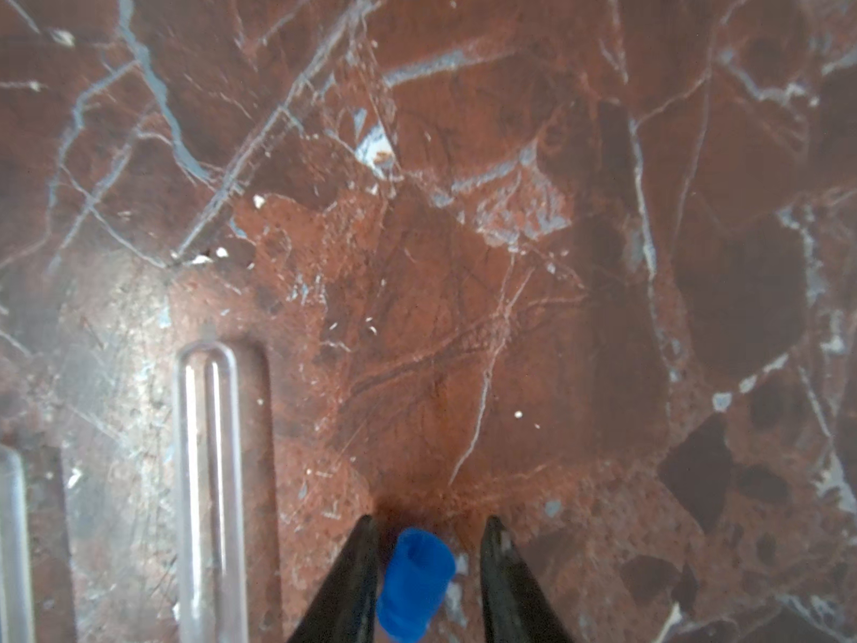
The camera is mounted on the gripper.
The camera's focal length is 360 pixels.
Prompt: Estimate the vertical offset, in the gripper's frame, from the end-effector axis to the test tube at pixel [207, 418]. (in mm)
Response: up: 27

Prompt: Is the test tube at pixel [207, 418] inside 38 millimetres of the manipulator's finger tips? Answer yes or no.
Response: No.

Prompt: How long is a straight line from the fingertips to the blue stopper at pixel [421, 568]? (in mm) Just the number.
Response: 8

